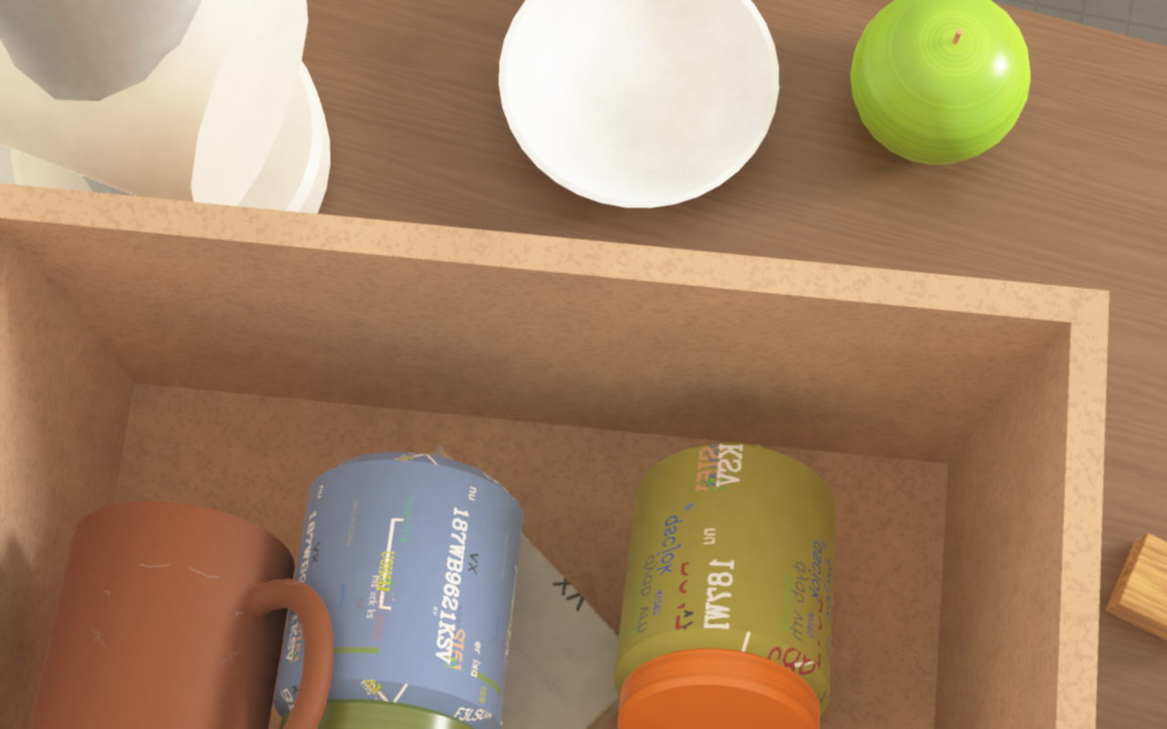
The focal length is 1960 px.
How far does the jar located at (x=728, y=593) lie from the point of view of this shot?
(A) 128.0 cm
(B) 69.3 cm
(C) 37.5 cm
B
I'd like the distance from the camera to pixel (x=995, y=446).
(A) 74.9 cm
(B) 41.2 cm
A
Quick one: the bowl located at (x=639, y=94) nearer the lens than pixel (x=56, y=442)?
(A) Yes
(B) No
B
what is distance of pixel (x=843, y=608) to the camera
(A) 163.8 cm
(B) 42.4 cm
(C) 21.6 cm
(D) 83.4 cm
D
What's the camera depth reading for pixel (x=757, y=455)?
(A) 73.5 cm
(B) 458.0 cm
(C) 248.9 cm
(D) 135.3 cm
A
More than 32 cm between the camera and pixel (x=363, y=233)?
(A) No
(B) Yes
B
